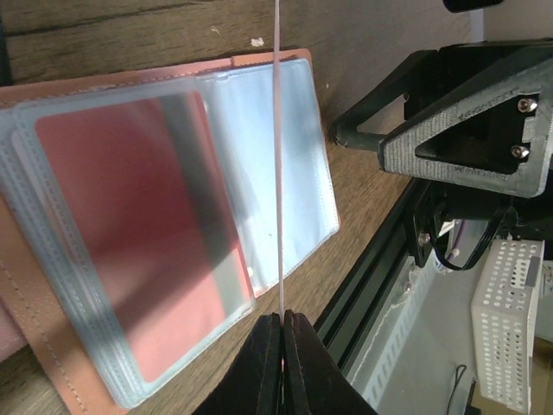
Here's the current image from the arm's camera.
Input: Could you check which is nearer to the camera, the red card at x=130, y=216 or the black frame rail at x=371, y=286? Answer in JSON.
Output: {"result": "red card"}
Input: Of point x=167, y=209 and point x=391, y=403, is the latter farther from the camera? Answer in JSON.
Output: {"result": true}
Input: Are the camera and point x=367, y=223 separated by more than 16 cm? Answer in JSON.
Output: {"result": true}
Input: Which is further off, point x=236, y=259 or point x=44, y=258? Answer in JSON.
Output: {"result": "point x=236, y=259"}
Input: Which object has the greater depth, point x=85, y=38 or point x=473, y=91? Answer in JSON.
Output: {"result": "point x=473, y=91"}
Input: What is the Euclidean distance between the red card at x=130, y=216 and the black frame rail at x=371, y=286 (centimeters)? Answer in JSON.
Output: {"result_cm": 21}
